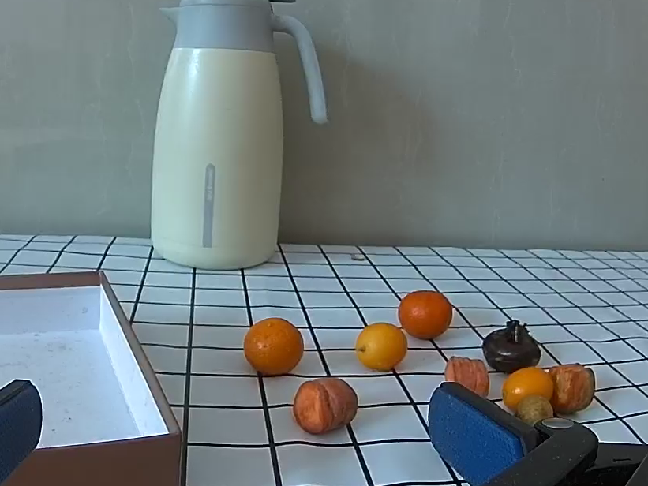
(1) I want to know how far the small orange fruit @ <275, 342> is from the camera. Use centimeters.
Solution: 38.4
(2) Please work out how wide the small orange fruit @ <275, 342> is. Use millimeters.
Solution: 40
